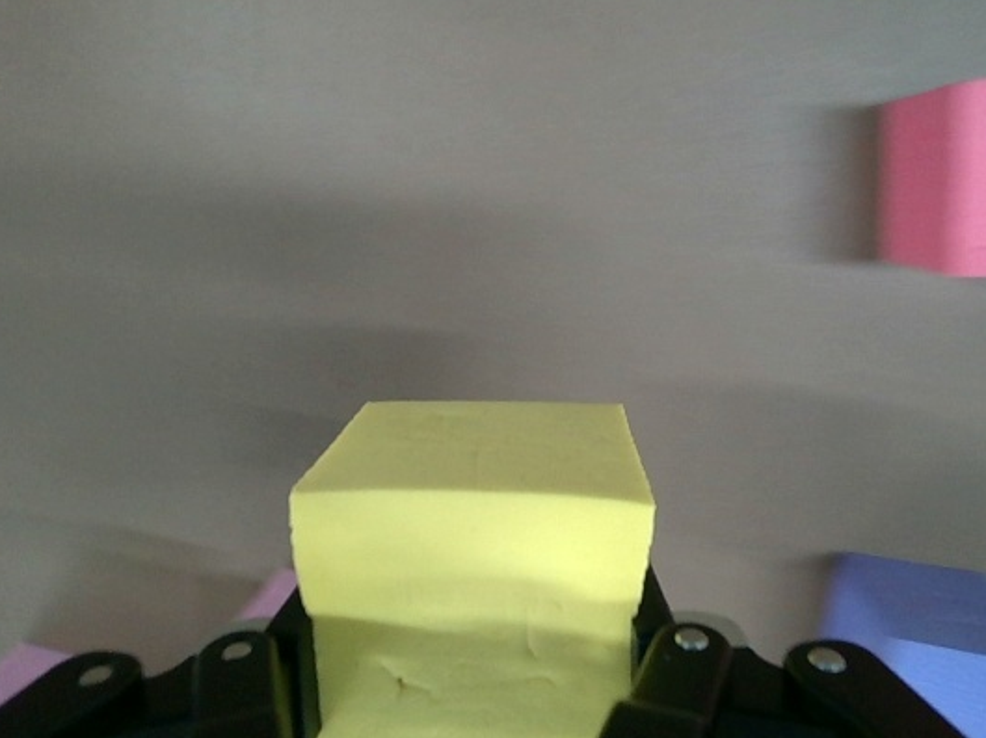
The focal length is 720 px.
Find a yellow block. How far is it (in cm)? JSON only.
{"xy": [471, 538], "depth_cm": 12.2}
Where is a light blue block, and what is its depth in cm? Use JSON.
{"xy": [946, 627], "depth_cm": 25.2}
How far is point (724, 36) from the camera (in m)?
0.27
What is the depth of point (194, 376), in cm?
31.7
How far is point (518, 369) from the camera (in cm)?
30.0
